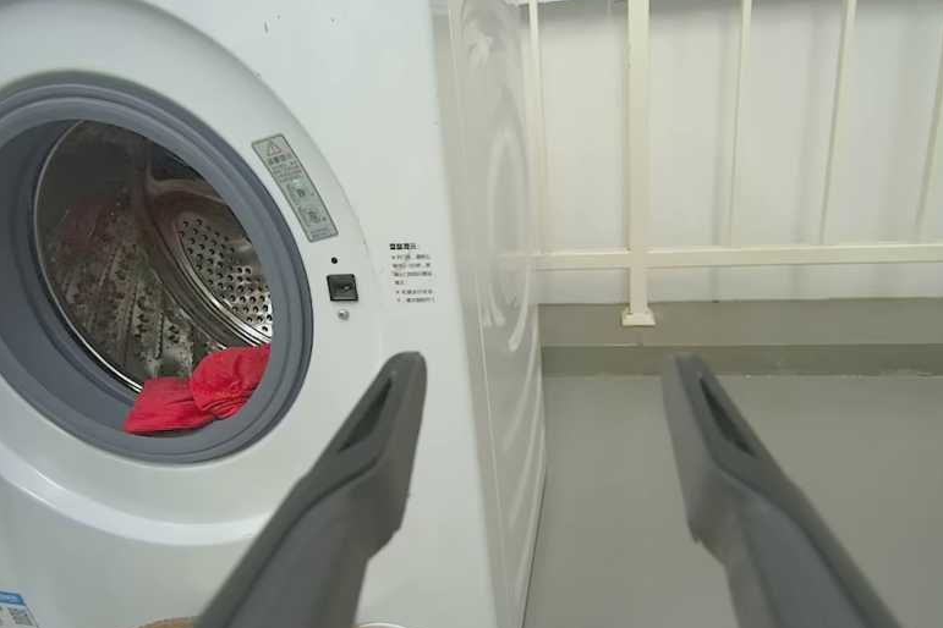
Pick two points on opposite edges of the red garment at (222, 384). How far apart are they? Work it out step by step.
Actual span ≈ 6.3 cm
Opposite edges: (209, 410), (241, 348)
Apparent span = √((241 - 209)² + (410 - 348)²) = 70 px
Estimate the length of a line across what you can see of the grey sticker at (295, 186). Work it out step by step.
Actual span ≈ 8.2 cm
Opposite edges: (267, 138), (326, 238)
Apparent span = √((326 - 267)² + (238 - 138)²) = 116 px
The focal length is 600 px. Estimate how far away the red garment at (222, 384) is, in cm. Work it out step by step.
Depth = focal length · actual span / apparent span = 600 · 6.3 / 70 = 54.0 cm
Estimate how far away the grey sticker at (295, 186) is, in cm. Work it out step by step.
Depth = focal length · actual span / apparent span = 600 · 8.2 / 116 = 42.4 cm
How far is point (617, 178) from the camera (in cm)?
120.5
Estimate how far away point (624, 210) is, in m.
1.219
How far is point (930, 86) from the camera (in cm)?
112.7
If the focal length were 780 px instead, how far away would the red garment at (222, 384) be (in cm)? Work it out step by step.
Depth = focal length · actual span / apparent span = 780 · 6.3 / 70 = 70.2 cm
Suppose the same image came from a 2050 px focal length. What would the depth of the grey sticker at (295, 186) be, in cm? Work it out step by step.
Depth = focal length · actual span / apparent span = 2050 · 8.2 / 116 = 144.9 cm
